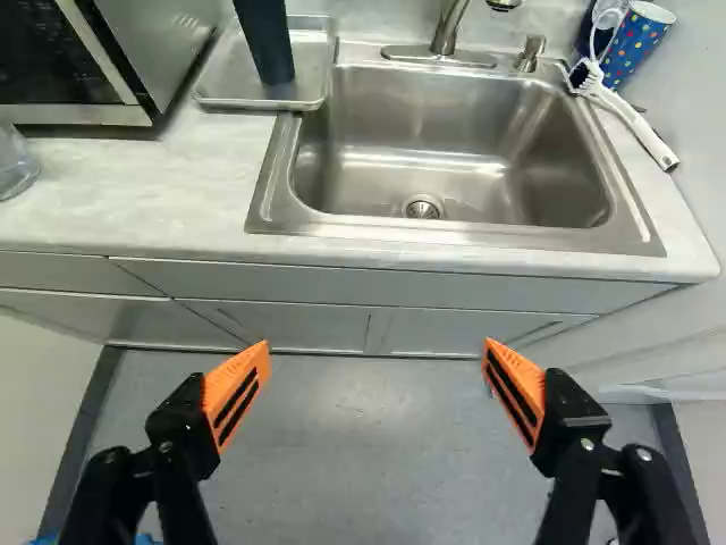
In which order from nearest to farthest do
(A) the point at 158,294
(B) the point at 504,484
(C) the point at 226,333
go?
(A) the point at 158,294 < (C) the point at 226,333 < (B) the point at 504,484

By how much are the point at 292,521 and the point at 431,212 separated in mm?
1089

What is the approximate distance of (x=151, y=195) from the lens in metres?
0.40

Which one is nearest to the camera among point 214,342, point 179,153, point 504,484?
point 179,153

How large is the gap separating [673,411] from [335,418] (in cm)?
136.2

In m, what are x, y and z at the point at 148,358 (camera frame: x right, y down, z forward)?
(-0.904, 0.299, 1.078)

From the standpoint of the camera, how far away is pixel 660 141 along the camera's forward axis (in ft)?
1.57

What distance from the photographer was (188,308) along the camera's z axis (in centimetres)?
59.3

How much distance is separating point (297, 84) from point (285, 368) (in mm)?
961

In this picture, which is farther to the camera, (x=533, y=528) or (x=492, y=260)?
(x=533, y=528)

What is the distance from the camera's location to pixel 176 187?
0.40 metres

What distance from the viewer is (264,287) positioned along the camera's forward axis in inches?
18.55

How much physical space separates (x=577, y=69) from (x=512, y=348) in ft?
2.45

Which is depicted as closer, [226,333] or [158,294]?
[158,294]

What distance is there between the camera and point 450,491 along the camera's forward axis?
97.7cm

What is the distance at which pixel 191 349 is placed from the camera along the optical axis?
102.3cm

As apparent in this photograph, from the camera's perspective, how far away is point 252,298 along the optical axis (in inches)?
20.46

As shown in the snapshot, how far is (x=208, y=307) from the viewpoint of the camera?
0.57 metres

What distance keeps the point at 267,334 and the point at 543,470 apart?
0.79 m

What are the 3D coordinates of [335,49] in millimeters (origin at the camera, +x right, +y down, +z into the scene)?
(-85, -515, 589)

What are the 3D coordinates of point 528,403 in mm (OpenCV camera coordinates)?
(72, 56, 127)

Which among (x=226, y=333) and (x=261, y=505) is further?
(x=261, y=505)

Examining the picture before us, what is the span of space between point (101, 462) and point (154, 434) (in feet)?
0.07
